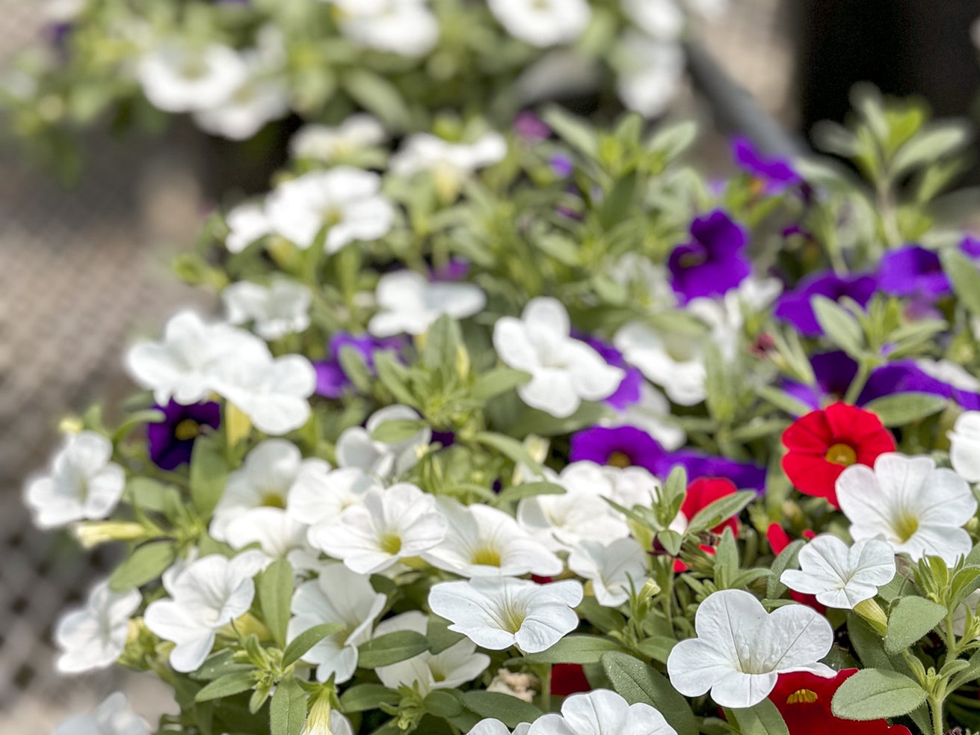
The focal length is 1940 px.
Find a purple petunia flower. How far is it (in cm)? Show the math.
Pixel: (827, 288)
Edges: (777, 315), (874, 277)
Apparent span = sqrt((874 - 777)^2 + (315 - 277)^2) = 104 px
Physical span ≈ 2.6 cm
Distance from the camera = focal length * physical span / apparent span = 1940 * 2.6 / 104 = 48.5 cm
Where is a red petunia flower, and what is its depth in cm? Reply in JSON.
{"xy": [827, 727], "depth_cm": 36.9}
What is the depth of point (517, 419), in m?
0.464
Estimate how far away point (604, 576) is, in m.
0.403
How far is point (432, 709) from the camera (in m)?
0.384
